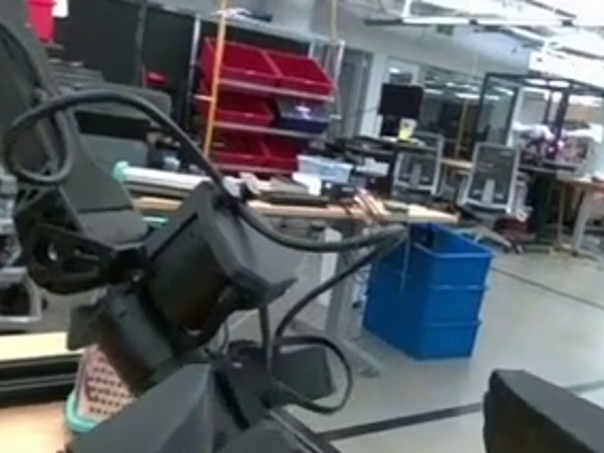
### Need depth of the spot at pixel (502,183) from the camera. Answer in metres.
5.820

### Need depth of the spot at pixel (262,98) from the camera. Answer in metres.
5.207

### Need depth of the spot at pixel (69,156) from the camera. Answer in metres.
0.424

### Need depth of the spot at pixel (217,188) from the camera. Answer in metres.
0.401

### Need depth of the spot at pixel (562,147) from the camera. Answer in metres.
5.837

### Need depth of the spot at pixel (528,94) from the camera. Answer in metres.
5.852

